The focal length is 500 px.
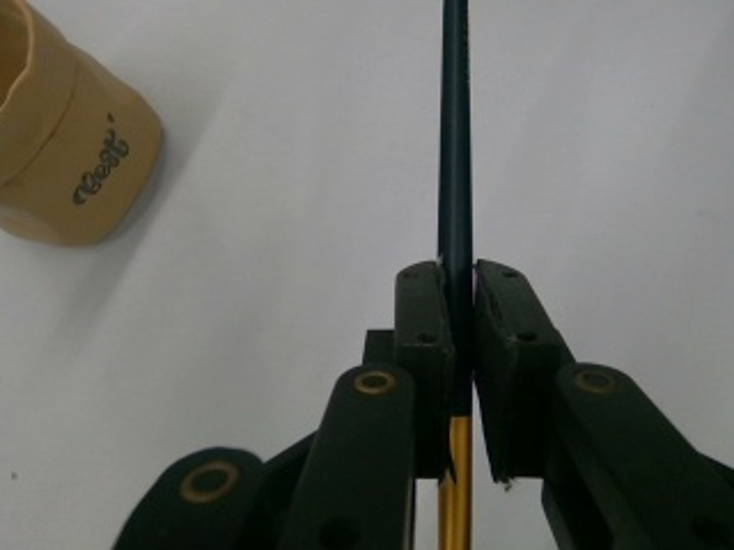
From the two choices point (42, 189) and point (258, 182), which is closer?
point (42, 189)

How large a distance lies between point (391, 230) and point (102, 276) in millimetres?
140

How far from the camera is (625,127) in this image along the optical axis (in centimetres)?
20.9

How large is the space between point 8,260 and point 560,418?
0.912 ft

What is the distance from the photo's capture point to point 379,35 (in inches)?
9.33

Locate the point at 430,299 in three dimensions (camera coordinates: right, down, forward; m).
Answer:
(0.011, 0.004, 0.089)

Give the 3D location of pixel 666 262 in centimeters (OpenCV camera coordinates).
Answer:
(12.5, -0.5, 19.8)

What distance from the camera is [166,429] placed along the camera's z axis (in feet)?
0.750

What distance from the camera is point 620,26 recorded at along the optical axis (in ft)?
0.707

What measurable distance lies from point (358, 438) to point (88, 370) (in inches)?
8.69

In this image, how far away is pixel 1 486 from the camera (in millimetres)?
240

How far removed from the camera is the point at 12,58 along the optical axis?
21.6 centimetres

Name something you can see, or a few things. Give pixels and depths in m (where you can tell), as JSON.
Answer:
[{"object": "cup", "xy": [35, 127], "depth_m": 0.184}, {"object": "slim dark pen", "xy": [455, 138]}]

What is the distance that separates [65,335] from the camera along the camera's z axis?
24.5 cm

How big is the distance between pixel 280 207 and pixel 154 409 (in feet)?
0.352

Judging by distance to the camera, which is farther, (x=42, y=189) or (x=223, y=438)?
(x=223, y=438)

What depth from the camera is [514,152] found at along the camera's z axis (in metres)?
0.217

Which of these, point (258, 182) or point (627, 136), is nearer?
point (627, 136)
